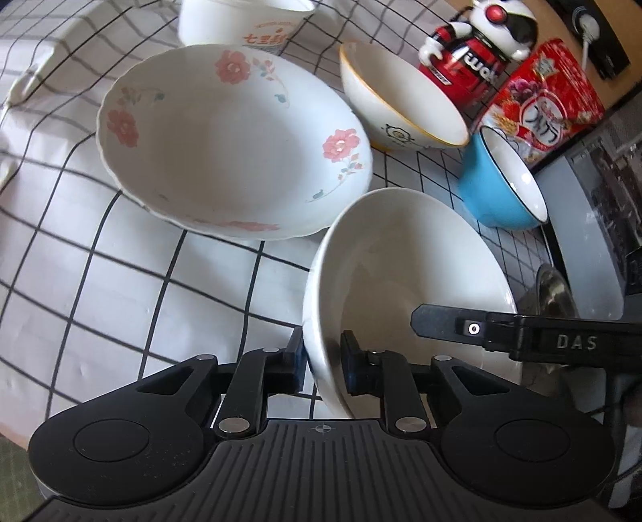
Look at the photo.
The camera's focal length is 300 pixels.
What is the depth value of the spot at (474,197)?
I'd estimate 30.7 centimetres.

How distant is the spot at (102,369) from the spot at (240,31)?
Looks like 28.0 centimetres.

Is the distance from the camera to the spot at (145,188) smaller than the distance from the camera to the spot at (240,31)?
Yes.

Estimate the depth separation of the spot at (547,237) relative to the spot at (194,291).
by 24.9 centimetres

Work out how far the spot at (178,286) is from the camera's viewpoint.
Estimated at 14.5 centimetres.

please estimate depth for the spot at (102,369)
11.4 centimetres from the camera.

